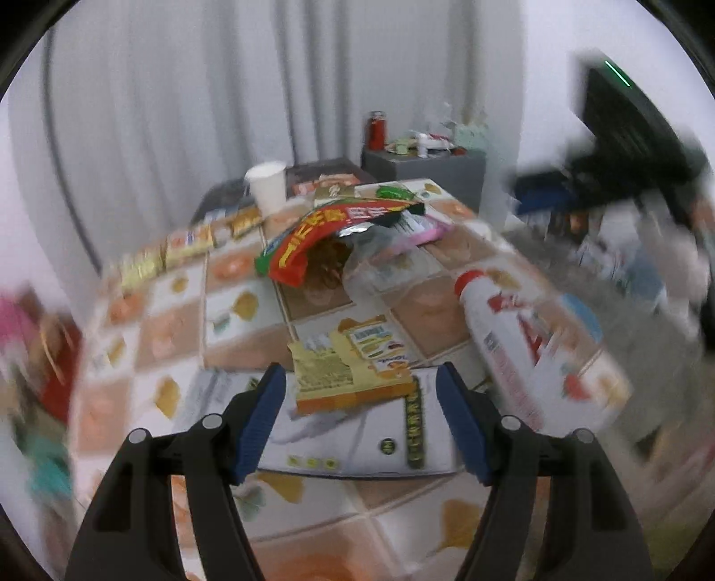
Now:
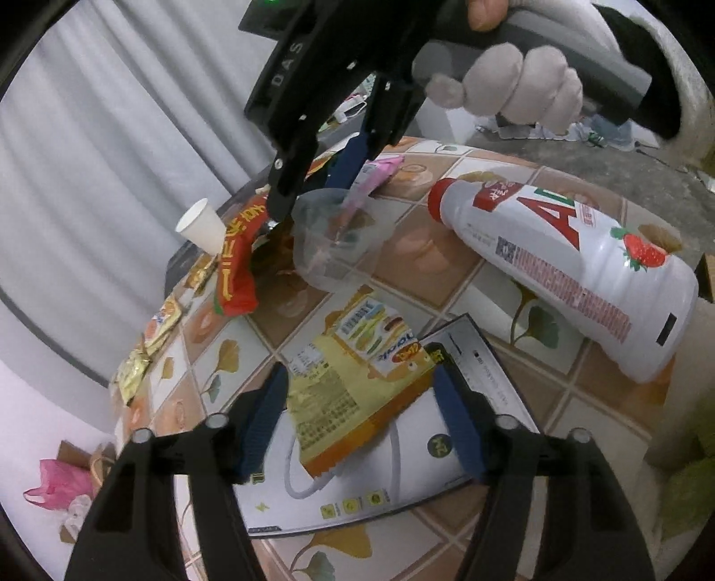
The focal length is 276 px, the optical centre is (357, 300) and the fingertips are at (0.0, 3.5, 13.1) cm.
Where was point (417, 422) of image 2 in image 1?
[382, 420]
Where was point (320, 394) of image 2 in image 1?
[323, 367]
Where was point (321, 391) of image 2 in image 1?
[324, 366]
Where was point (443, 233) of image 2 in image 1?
[456, 306]
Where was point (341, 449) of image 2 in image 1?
[328, 404]
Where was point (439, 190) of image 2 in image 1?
[468, 276]
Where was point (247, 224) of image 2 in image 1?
[326, 222]
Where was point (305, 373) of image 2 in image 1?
[314, 350]
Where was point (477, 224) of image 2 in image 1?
[482, 315]
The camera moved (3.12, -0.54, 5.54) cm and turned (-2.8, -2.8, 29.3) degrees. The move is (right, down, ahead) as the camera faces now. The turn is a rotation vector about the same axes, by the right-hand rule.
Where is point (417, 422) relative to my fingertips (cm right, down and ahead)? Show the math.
In image 1: (382, 420)
Lens distortion: small
Corrected for the turn = (382, 420) rotated by (2.8, 2.8, -29.3) degrees = (446, 375)
Shift in y = 375 - 422 = -47 px
Pixels from centre = 375 - 300 = 75 px
Depth = (focal length * move down - pixels from centre * move ahead) / shift = (276 * (-0.54) - 75 * 5.54) / (-47) = (-149.04 - 415.5) / (-47) = -564.54 / (-47) = 12.0 cm
Right of the camera: about 2.8 cm
Down from the camera: about 5.8 cm
Offset = (right, down, depth) - fingertips = (2.8, 5.8, 12.0) - (0.0, 3.5, 13.1) = (2.8, 2.3, -1.1) cm
If I closed now, would that point be between the fingertips? no
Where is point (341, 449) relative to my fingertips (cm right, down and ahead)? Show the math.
In image 1: (328, 404)
Lens distortion: too large to triangulate
Depth by eye: about 11.5 cm
Right of the camera: about -0.8 cm
Down from the camera: about 7.0 cm
Offset = (right, down, depth) - fingertips = (-0.8, 7.0, 11.5) - (0.0, 3.5, 13.1) = (-0.8, 3.5, -1.6) cm
If I closed now, would that point be between the fingertips? no
